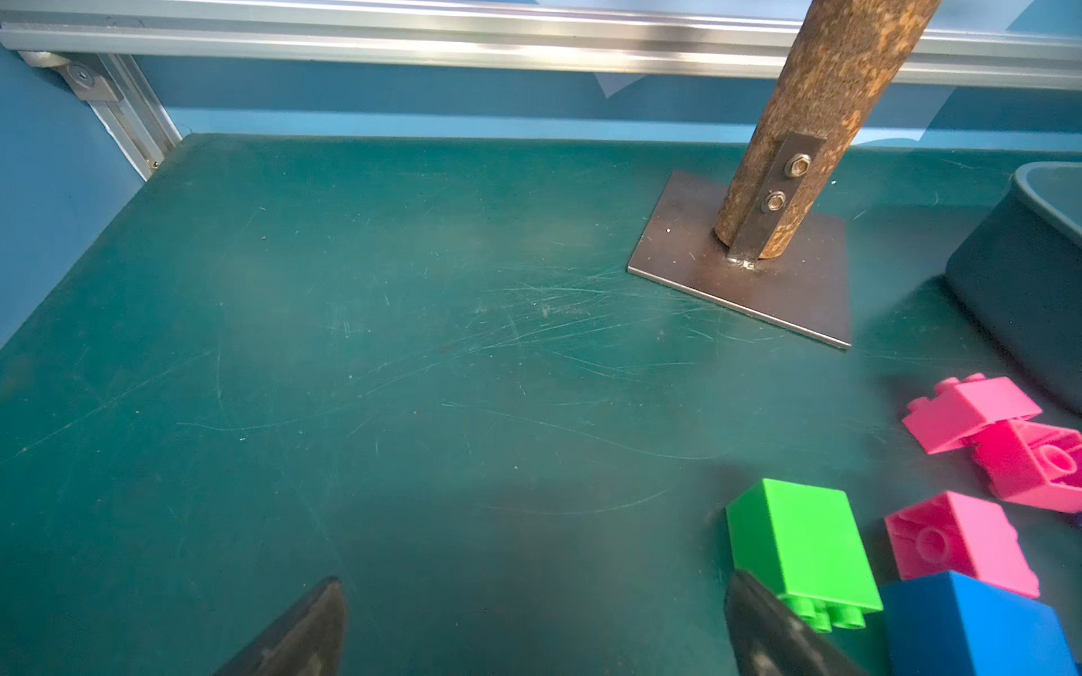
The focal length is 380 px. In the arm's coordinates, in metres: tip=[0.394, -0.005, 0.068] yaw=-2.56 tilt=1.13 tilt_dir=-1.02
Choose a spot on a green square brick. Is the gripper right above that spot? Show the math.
Green square brick: at (794, 536)
Spot straight below the gripper: (525, 609)
Offset right in the picture ≈ 0.095 m
Offset up in the picture ≈ 0.017 m
Picture right, in the arm's axes = (cos(yaw), sin(yaw)) = (cos(-2.56), sin(-2.56)) = (-0.836, -0.549)
Picture up, in the arm's axes = (-sin(yaw), cos(yaw)) = (0.549, -0.836)
Move = offset right × picture right + offset up × picture up = 0.095 × (-0.836, -0.549) + 0.017 × (0.549, -0.836) = (-0.070, -0.066) m
New position = tip + move = (0.394, -0.005) + (-0.070, -0.066) = (0.324, -0.071) m
Length of the move = √((-0.070)² + (-0.066)²) = 0.096 m
Lined up (within 0.02 m)? 0.096 ≥ 0.02, so no
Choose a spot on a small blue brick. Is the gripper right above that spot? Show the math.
Small blue brick: at (963, 627)
Spot straight below the gripper: (525, 609)
Offset right in the picture ≈ 0.144 m
Offset up in the picture ≈ -0.009 m
Picture right, in the arm's axes = (cos(yaw), sin(yaw)) = (cos(-2.56), sin(-2.56)) = (-0.836, -0.549)
Picture up, in the arm's axes = (-sin(yaw), cos(yaw)) = (0.549, -0.836)
Move = offset right × picture right + offset up × picture up = 0.144 × (-0.836, -0.549) + (-0.009) × (0.549, -0.836) = (-0.125, -0.072) m
New position = tip + move = (0.394, -0.005) + (-0.125, -0.072) = (0.269, -0.077) m
Length of the move = √((-0.125)² + (-0.072)²) = 0.144 m
Lined up (within 0.02 m)? 0.144 ≥ 0.02, so no
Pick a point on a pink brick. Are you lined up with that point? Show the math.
Pink brick: at (956, 533)
Spot straight below the gripper: (525, 609)
Offset right in the picture ≈ 0.164 m
Offset up in the picture ≈ 0.019 m
Picture right, in the arm's axes = (cos(yaw), sin(yaw)) = (cos(-2.56), sin(-2.56)) = (-0.836, -0.549)
Picture up, in the arm's axes = (-sin(yaw), cos(yaw)) = (0.549, -0.836)
Move = offset right × picture right + offset up × picture up = 0.164 × (-0.836, -0.549) + 0.019 × (0.549, -0.836) = (-0.127, -0.106) m
New position = tip + move = (0.394, -0.005) + (-0.127, -0.106) = (0.267, -0.111) m
Length of the move = √((-0.127)² + (-0.106)²) = 0.165 m
Lined up (within 0.02 m)? 0.165 ≥ 0.02, so no
